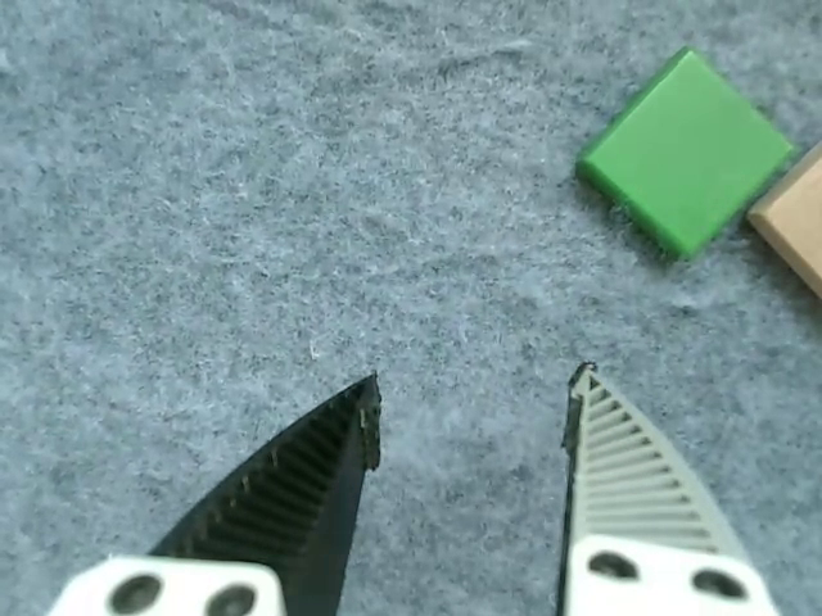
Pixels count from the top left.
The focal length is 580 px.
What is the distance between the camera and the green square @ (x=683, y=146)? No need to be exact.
It's roughly 13 centimetres from the lens.
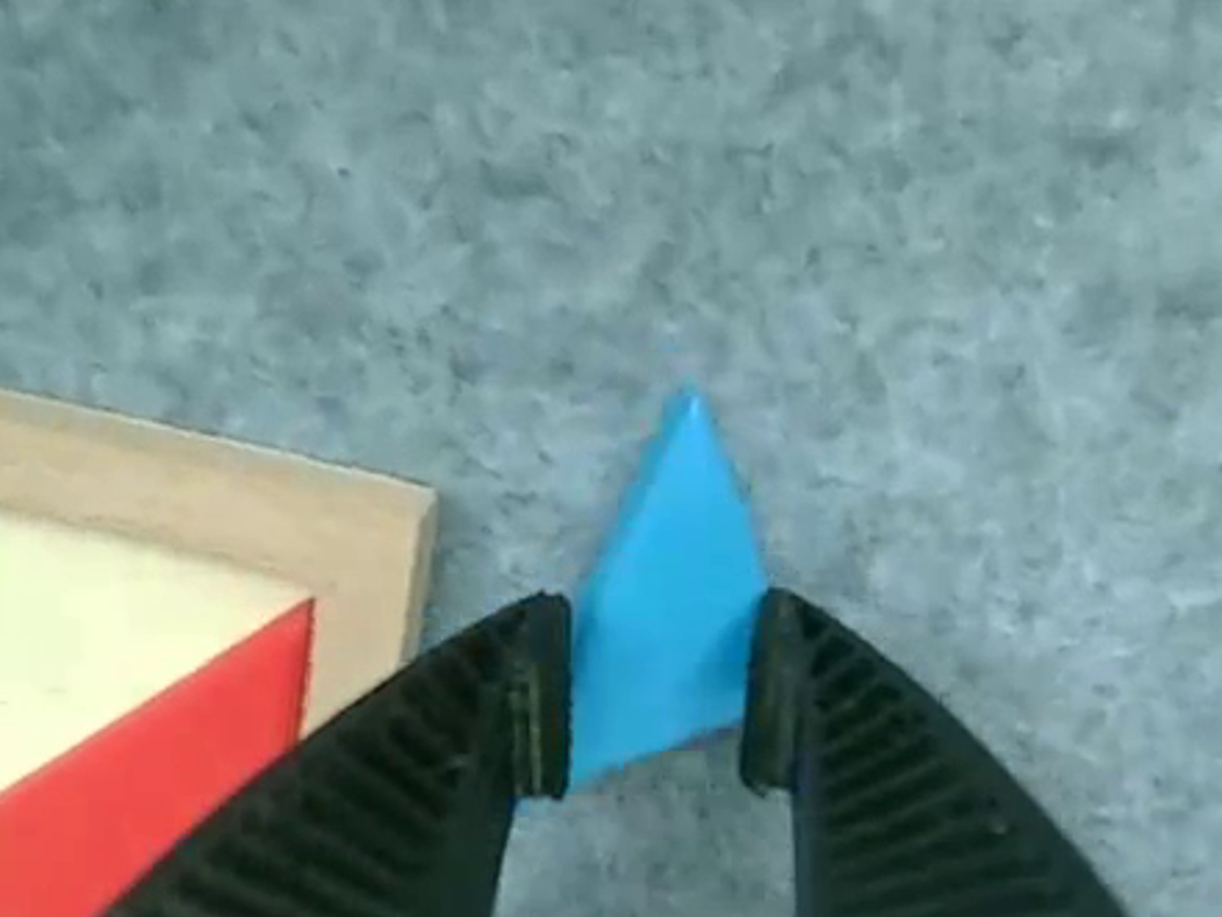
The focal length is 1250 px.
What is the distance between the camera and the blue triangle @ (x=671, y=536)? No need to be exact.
It's roughly 12 centimetres from the lens.
